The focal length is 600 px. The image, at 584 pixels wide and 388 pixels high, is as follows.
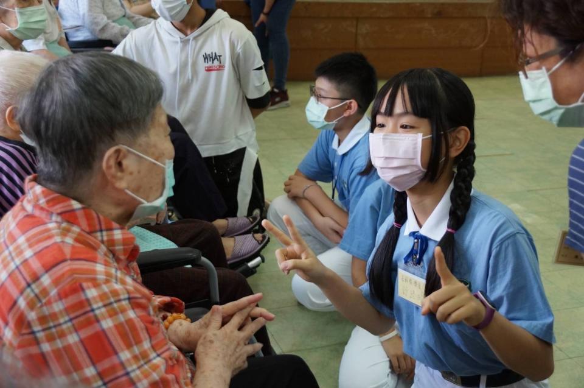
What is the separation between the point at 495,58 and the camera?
289 inches

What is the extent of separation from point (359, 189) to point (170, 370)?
140 centimetres

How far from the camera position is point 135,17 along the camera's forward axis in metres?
4.34

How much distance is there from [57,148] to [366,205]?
1242 millimetres

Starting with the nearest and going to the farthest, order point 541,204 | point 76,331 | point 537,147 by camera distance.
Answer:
point 76,331, point 541,204, point 537,147

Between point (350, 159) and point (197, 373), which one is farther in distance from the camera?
point (350, 159)

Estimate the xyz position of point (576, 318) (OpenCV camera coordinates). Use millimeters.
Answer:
(1202, 527, 2516)

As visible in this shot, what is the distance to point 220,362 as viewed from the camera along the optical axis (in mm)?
1321

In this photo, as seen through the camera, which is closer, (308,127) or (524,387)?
(524,387)

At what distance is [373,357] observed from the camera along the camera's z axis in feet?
6.72

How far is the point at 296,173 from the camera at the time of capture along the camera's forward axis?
298cm

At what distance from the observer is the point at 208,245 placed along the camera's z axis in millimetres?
2314

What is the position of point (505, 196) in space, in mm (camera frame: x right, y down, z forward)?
(1364, 16, 3809)

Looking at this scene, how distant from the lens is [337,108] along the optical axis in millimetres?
2594

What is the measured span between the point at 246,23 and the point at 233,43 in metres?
3.75

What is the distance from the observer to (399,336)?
2098 millimetres

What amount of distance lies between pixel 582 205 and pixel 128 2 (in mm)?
3948

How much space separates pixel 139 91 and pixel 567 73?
0.87 m

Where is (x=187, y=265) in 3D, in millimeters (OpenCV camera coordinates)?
(-317, 215, 1801)

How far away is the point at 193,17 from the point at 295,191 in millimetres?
953

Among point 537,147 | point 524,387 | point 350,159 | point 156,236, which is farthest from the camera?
point 537,147

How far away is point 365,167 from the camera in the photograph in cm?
237

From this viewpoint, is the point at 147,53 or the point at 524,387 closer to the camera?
the point at 524,387
